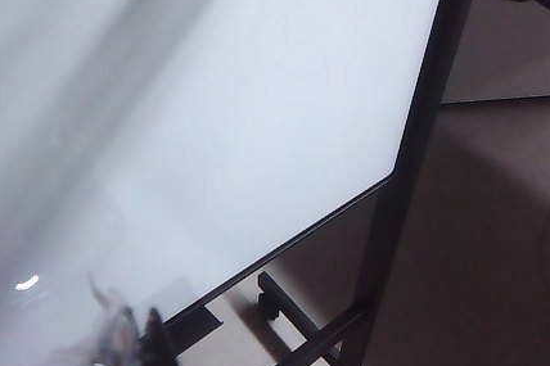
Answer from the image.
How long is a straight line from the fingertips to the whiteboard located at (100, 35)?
0.30 metres
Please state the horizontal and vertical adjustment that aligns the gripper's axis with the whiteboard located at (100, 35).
left by 0.05 metres, then down by 0.07 metres
